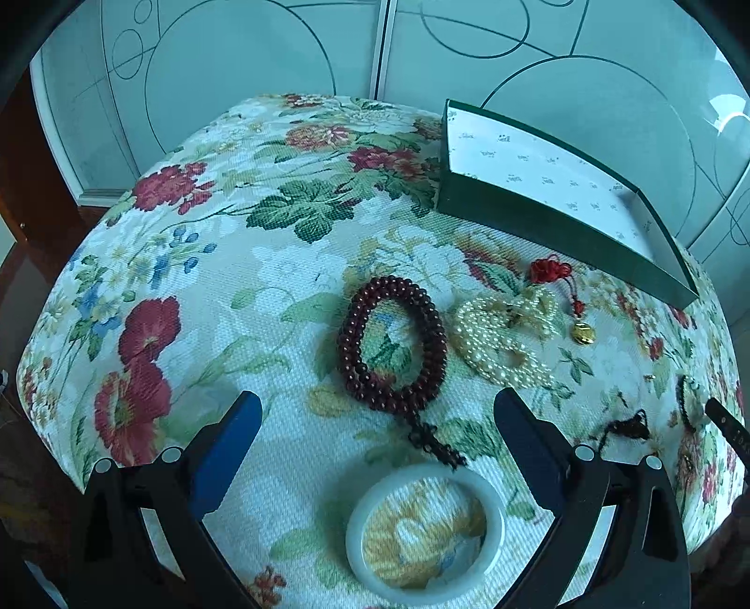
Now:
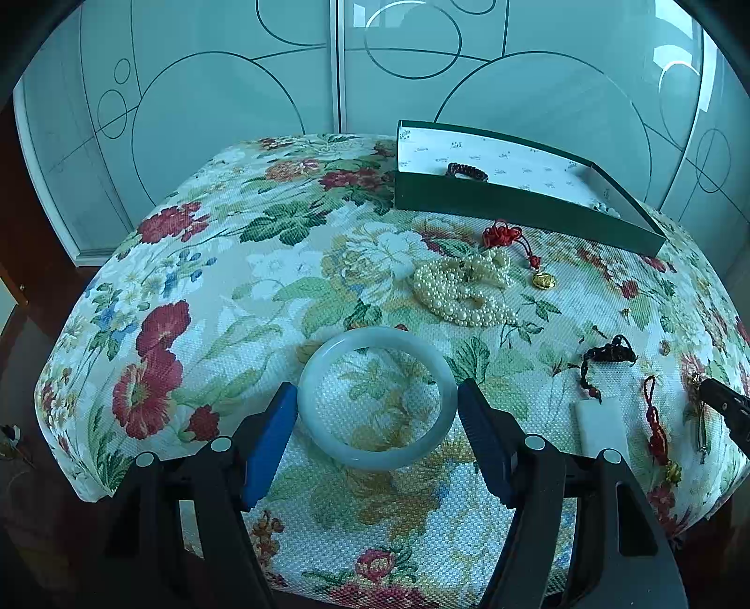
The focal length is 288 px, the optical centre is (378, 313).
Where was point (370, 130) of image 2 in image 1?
[410, 102]
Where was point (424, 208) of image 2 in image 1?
[469, 216]
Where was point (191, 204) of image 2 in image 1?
[195, 164]
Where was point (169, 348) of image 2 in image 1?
[155, 360]
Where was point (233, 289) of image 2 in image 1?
[233, 293]
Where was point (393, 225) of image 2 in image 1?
[433, 233]
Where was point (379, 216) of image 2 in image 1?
[417, 219]
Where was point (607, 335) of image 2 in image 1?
[628, 404]
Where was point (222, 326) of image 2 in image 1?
[218, 344]
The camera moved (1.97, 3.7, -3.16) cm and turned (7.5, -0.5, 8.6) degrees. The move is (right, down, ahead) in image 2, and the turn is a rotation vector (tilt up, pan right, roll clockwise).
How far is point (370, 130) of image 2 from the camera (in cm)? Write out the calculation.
Same point in image 1: (410, 102)
Lens distortion: too large to triangulate
Estimated depth ~ 42.7 cm
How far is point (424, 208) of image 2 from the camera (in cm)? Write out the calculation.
Same point in image 1: (469, 216)
Lens distortion: too large to triangulate
Estimated depth ~ 23.4 cm
